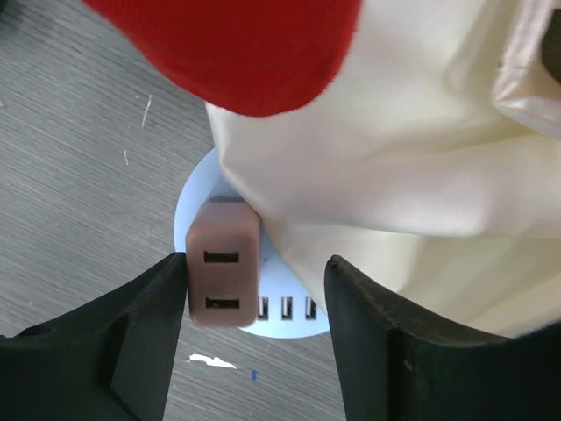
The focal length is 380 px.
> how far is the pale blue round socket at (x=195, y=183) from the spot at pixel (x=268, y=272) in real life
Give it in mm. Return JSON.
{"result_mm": 55}
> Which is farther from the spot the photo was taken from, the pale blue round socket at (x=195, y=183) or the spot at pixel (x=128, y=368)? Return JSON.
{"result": "pale blue round socket at (x=195, y=183)"}
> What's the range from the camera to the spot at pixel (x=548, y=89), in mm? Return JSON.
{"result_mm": 135}
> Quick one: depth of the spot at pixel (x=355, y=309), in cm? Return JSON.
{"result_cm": 9.9}
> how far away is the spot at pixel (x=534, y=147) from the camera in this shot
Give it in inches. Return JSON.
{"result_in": 6.2}
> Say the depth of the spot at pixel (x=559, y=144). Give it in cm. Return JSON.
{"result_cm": 15.5}
